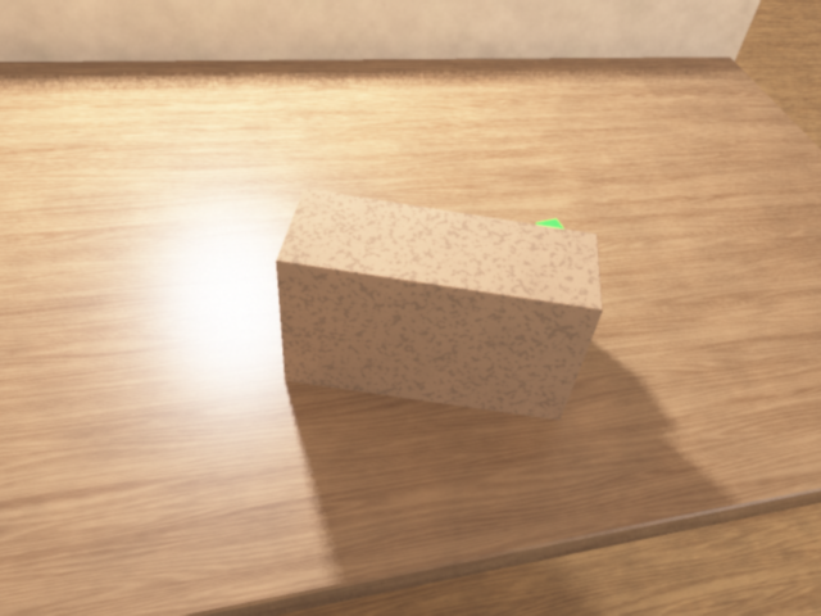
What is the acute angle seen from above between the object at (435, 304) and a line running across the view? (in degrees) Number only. 8
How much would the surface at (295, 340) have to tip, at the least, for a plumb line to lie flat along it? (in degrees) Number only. 0
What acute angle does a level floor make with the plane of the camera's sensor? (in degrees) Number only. 44
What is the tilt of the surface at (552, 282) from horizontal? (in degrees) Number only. 0
